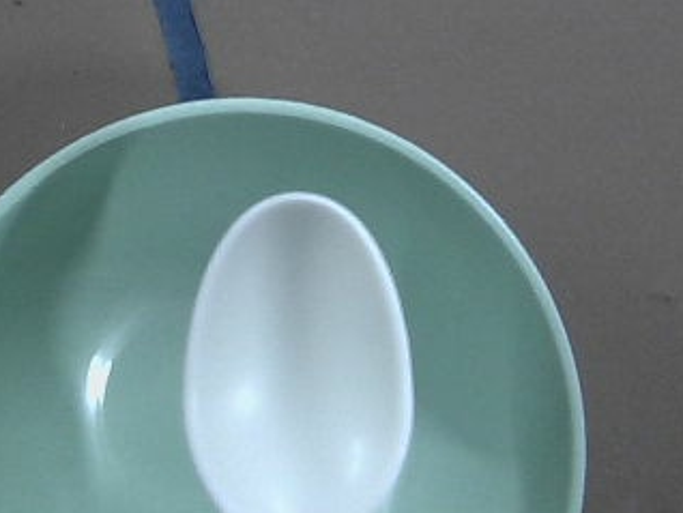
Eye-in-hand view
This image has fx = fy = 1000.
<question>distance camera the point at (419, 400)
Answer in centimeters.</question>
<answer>Looks like 23.6 cm.</answer>
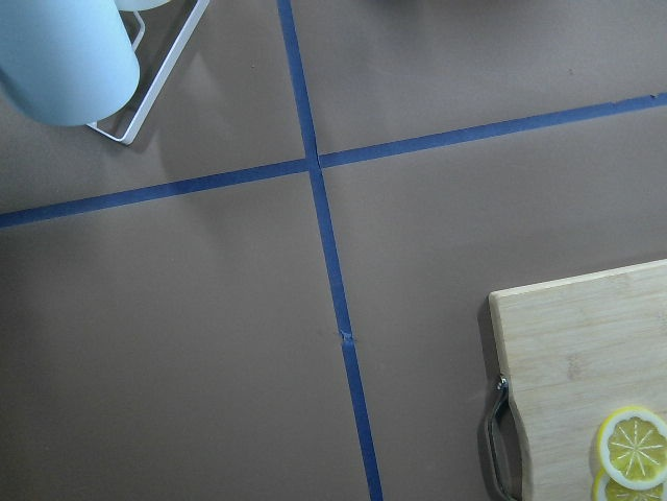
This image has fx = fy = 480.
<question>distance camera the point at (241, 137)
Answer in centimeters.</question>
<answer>Looks like 36.4 cm.</answer>
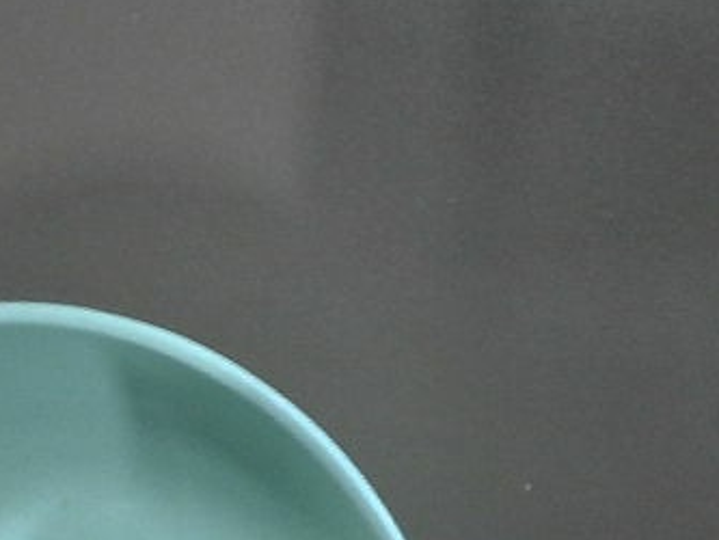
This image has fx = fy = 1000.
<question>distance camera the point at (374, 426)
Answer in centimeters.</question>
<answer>Looks like 20.4 cm.</answer>
